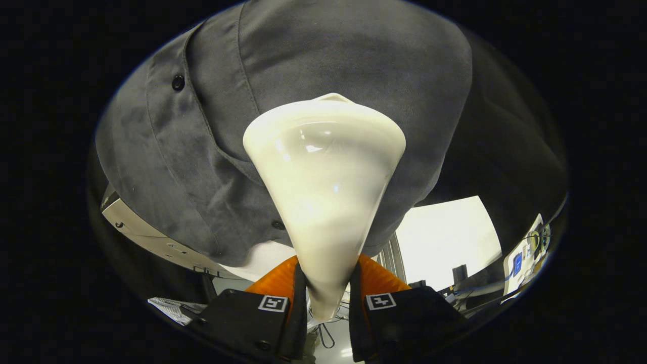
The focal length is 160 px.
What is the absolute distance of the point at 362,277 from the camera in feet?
0.323

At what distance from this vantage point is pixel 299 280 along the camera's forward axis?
0.097 meters

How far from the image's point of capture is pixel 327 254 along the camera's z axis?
4.12 inches

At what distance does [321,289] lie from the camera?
10.4cm

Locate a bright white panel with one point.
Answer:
(445,237)

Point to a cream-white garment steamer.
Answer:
(323, 187)

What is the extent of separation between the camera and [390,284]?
0.085 meters

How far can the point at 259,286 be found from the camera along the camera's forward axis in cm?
8.2

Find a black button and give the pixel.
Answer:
(178, 82)

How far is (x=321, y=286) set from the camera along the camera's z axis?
0.104 m

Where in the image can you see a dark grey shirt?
(314, 60)

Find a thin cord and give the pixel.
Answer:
[323,333]
